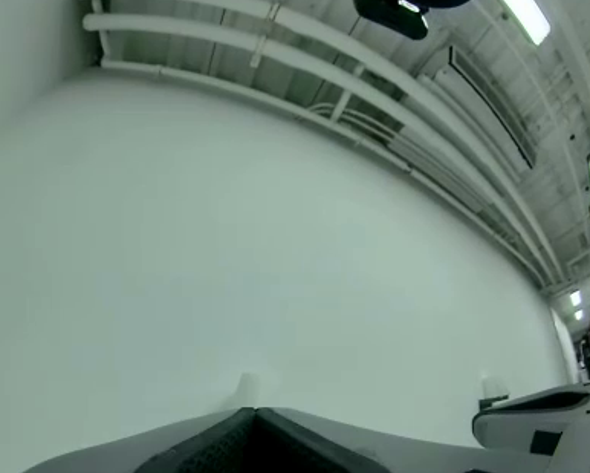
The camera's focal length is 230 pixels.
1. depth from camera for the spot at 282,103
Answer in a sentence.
The image puts the spot at 282,103 at a depth of 1.18 meters.
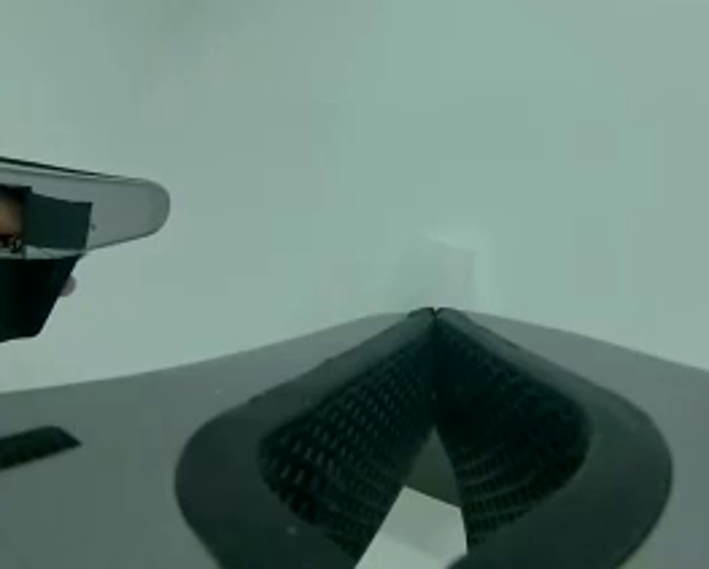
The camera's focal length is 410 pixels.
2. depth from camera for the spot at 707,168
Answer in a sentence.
The image puts the spot at 707,168 at a depth of 0.29 meters.
